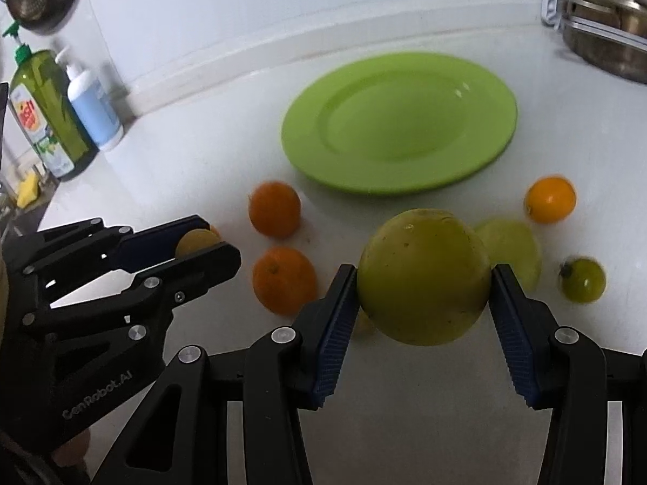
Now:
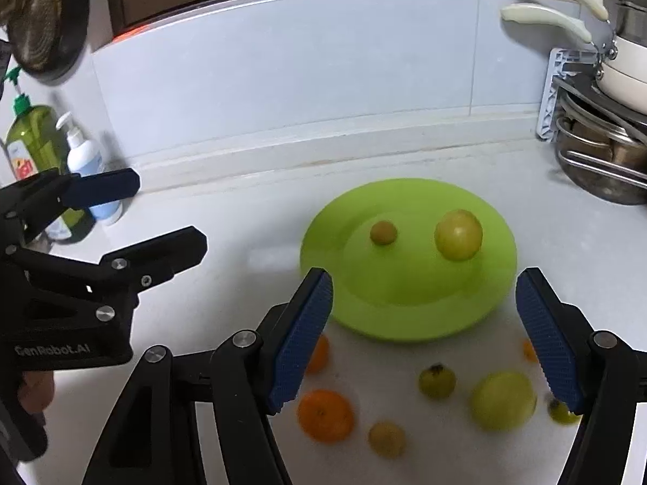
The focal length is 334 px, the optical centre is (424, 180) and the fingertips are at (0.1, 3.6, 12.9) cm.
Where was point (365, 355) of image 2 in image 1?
[345, 214]
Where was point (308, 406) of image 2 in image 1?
[261, 264]
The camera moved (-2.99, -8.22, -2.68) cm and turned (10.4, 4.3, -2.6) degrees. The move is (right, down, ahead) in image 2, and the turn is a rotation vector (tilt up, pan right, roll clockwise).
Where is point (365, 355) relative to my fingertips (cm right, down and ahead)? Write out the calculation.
Match in image 1: (345, 214)
Lens distortion: too large to triangulate
Depth ≈ 25.6 cm
Right of the camera ≈ -5.1 cm
Down from the camera ≈ 15.0 cm
From the fingertips = (right, down, depth) - fingertips = (-5.1, 15.0, 25.6) - (0.1, 3.6, 12.9) = (-5.2, 11.4, 12.7) cm
Between the fingers? no
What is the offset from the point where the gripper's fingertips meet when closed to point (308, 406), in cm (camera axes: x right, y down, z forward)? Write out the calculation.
Match in image 1: (261, 264)
Lens distortion: too large to triangulate
Depth ≈ 18.5 cm
Right of the camera ≈ -8.2 cm
Down from the camera ≈ 15.9 cm
From the fingertips = (right, down, depth) - fingertips = (-8.2, 15.9, 18.5) - (0.1, 3.6, 12.9) = (-8.3, 12.3, 5.6) cm
Between the fingers? no
